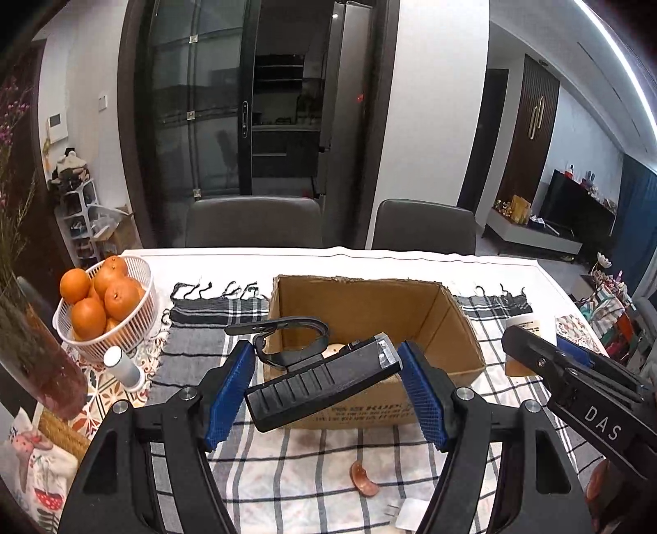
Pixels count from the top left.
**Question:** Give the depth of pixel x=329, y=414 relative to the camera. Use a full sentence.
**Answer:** The distance from the camera to pixel x=329, y=414 comes out to 25.1 cm.

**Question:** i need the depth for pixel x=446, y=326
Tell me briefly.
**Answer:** From the lens, pixel x=446, y=326 is about 31.3 cm away.

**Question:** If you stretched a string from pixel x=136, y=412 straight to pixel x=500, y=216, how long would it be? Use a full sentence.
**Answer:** Pixel x=500, y=216 lies at a distance from pixel x=136, y=412 of about 293.9 cm.

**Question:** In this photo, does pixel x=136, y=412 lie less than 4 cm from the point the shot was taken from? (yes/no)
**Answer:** no

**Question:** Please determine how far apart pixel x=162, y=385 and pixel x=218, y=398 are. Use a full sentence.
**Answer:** The actual distance between pixel x=162, y=385 and pixel x=218, y=398 is close to 34.6 cm.

